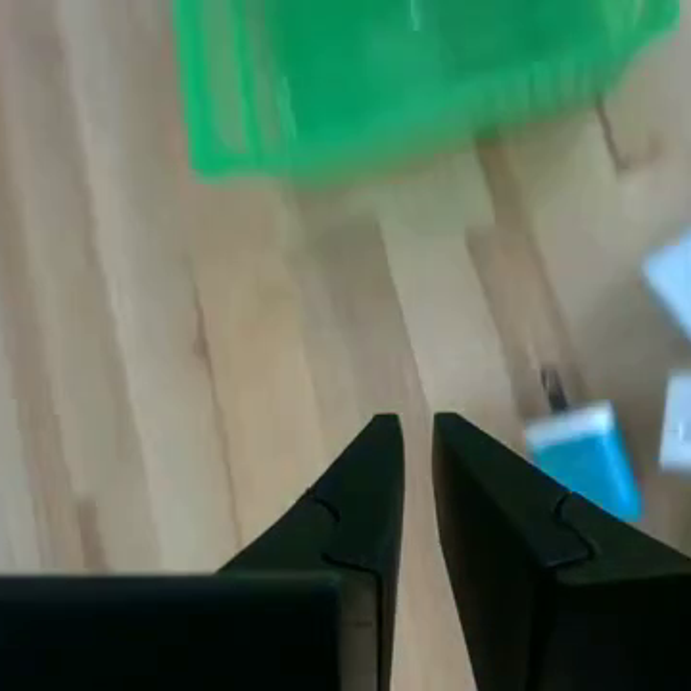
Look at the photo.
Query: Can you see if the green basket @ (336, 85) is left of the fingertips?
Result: yes
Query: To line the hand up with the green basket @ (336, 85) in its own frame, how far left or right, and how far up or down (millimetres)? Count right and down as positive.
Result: [-24, -65]
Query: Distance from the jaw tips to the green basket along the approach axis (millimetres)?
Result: 179
